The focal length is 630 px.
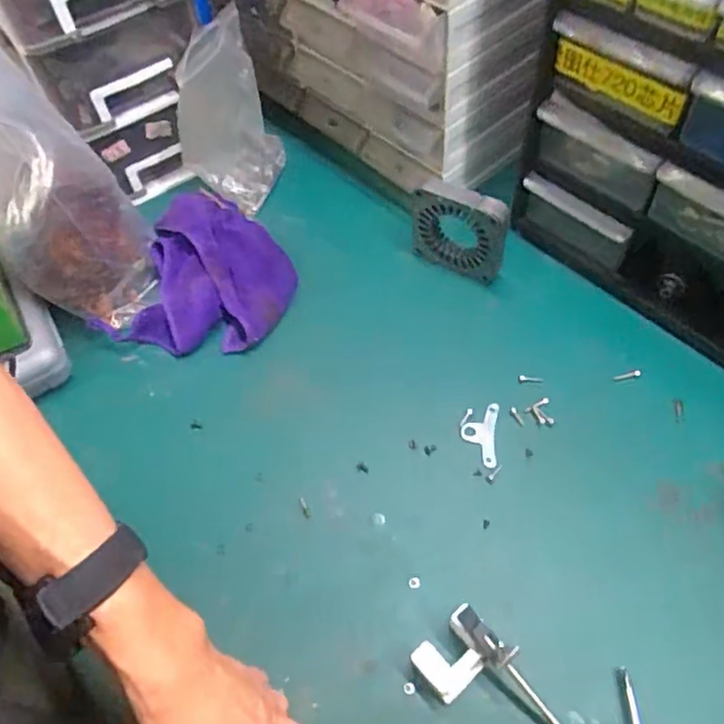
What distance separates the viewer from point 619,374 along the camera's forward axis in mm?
563

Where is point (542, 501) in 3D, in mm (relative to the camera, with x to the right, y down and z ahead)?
(146, 112, 506)

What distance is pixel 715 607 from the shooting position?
0.45 metres

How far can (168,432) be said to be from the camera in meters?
0.56

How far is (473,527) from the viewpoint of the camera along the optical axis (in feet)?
1.63

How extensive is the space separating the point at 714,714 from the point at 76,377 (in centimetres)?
57.6

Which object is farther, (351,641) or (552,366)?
(552,366)

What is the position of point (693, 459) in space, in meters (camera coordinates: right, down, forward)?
(0.271, 0.080, 0.514)

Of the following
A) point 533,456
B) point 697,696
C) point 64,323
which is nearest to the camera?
point 697,696

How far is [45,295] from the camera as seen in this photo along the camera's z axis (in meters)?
0.59

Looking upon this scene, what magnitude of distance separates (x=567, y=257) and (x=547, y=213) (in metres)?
0.05

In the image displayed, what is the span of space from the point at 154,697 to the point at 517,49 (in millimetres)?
612

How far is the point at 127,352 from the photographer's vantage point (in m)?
0.61

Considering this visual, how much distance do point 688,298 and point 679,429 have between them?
0.13 meters

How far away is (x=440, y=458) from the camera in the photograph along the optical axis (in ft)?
1.75

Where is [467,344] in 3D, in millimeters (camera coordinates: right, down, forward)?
(99, -16, 594)

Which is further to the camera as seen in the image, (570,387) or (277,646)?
(570,387)

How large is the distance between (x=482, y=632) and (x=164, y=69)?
0.61 m

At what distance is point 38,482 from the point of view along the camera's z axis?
0.30m

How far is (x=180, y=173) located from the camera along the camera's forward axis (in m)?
0.73

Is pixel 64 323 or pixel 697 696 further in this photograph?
pixel 64 323

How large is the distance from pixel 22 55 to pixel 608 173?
540mm

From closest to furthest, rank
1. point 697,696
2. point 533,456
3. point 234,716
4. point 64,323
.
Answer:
1. point 234,716
2. point 697,696
3. point 533,456
4. point 64,323
